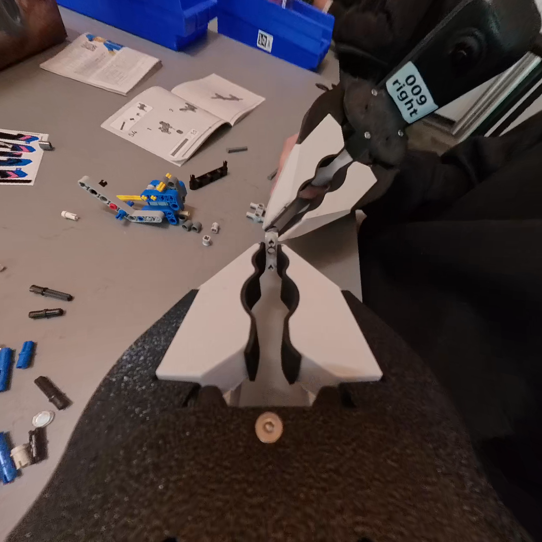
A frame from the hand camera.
Estimate the distance from the camera to pixel (521,103). (Unit: m) Roughly is fine. Digits only.

0.66

If I drew a straight line from pixel (187,139) to pixel (521,103), how long would it be (m)? Roughly is fine. Digits only.

0.97

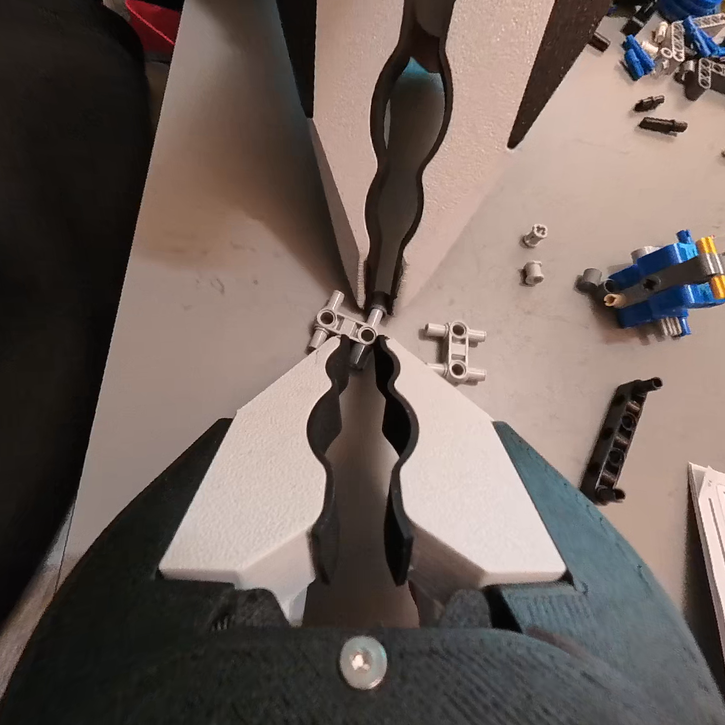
Estimate the distance from the camera to pixel (257,306). (Unit: m) Roughly is fine. Digits only.

0.15

If I drew a straight line from pixel (347,324) to pixel (343,445), how long would it be (m)? Roughly is fine. Digits only.

0.04

